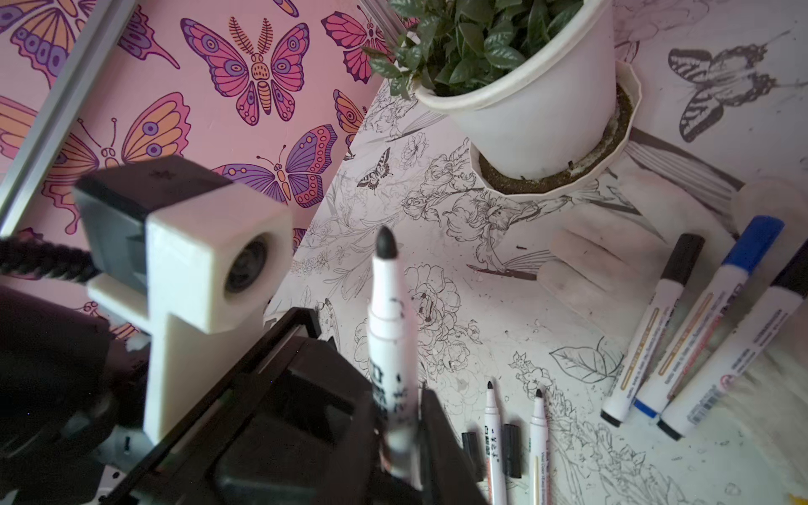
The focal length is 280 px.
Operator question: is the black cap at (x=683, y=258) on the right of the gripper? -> yes
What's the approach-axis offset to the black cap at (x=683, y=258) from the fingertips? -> 0.115 meters
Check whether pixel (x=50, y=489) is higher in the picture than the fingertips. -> no
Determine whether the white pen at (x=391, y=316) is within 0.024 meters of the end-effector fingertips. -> no
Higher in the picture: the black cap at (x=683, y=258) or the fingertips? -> the black cap at (x=683, y=258)
